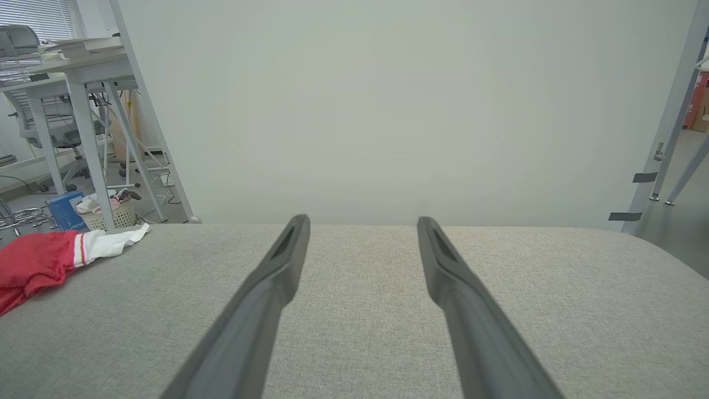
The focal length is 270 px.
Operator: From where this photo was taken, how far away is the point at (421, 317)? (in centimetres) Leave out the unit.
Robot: 28.9
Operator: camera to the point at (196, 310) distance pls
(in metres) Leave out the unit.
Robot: 0.324
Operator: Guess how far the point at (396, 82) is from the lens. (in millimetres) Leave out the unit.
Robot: 575
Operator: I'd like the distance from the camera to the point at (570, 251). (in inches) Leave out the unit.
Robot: 14.9
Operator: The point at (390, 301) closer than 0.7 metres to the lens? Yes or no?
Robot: yes
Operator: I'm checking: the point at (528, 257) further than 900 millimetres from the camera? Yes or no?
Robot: no
